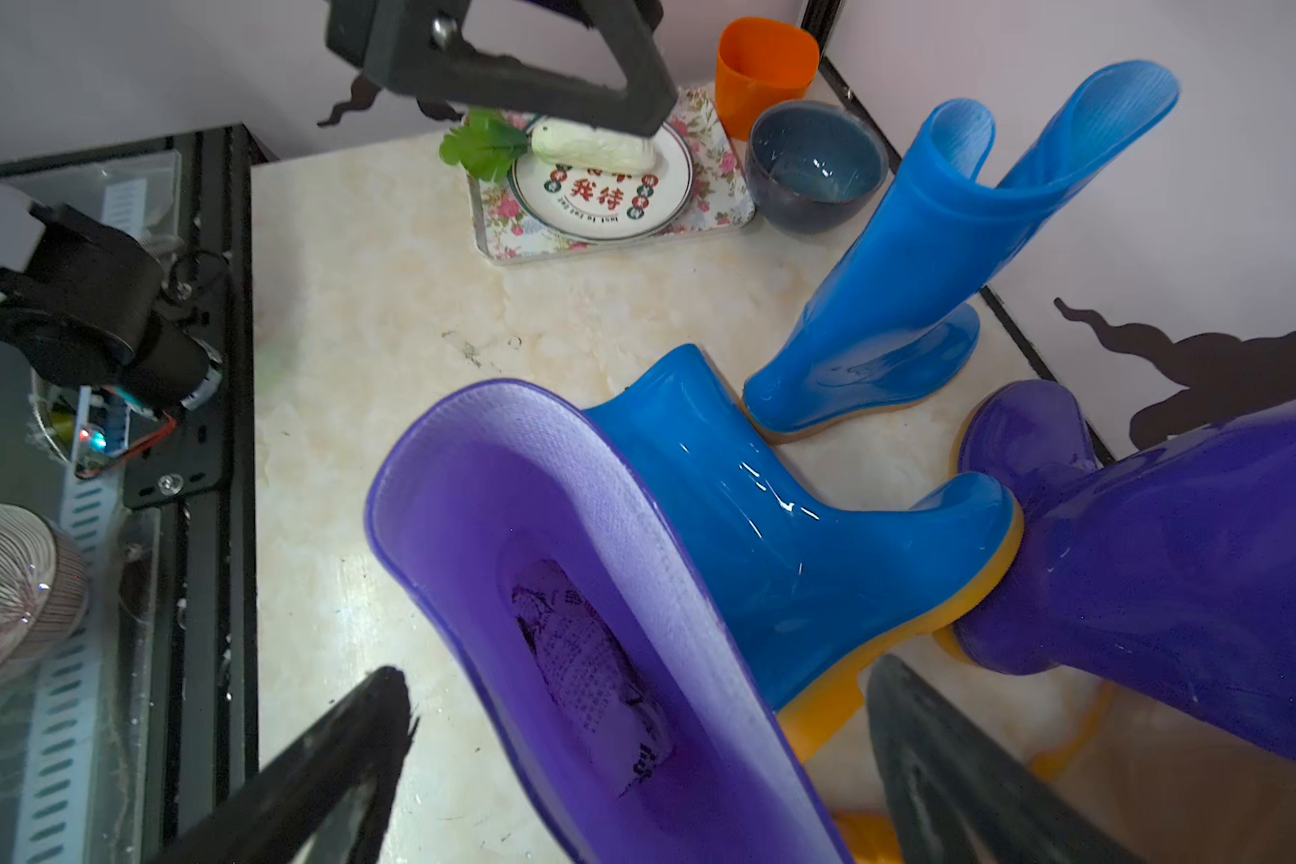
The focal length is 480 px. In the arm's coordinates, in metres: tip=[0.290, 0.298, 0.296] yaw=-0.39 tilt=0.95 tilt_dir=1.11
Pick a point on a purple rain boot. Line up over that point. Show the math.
Purple rain boot: at (1175, 580)
Going straight down, the gripper lands at: (609, 688)
Offset right in the image ≈ 0.271 m
Offset up in the image ≈ 0.045 m
Image right, in the arm's axes = (cos(yaw), sin(yaw)) = (cos(-0.39), sin(-0.39)) = (0.925, -0.380)
Image up, in the arm's axes = (-sin(yaw), cos(yaw)) = (0.380, 0.925)
Move = offset right · image right + offset up · image up = 0.271 · (0.925, -0.380) + 0.045 · (0.380, 0.925) = (0.268, -0.061) m
Goal = tip + move = (0.290, 0.298) + (0.268, -0.061) = (0.558, 0.237) m
Length of the move = √(0.268² + (-0.061)²) = 0.275 m
Lined up before the move (within 0.02 m)? 0.275 ≥ 0.02, so no
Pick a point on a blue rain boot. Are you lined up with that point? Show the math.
Blue rain boot: at (882, 340)
Going straight down, the gripper lands at: (609, 688)
Offset right in the image ≈ 0.146 m
Offset up in the image ≈ 0.161 m
Image right, in the arm's axes = (cos(yaw), sin(yaw)) = (cos(-0.39), sin(-0.39)) = (0.925, -0.380)
Image up, in the arm's axes = (-sin(yaw), cos(yaw)) = (0.380, 0.925)
Move = offset right · image right + offset up · image up = 0.146 · (0.925, -0.380) + 0.161 · (0.380, 0.925) = (0.196, 0.093) m
Goal = tip + move = (0.290, 0.298) + (0.196, 0.093) = (0.486, 0.391) m
Length of the move = √(0.196² + 0.093²) = 0.217 m
Lined up (within 0.02 m)? 0.217 ≥ 0.02, so no
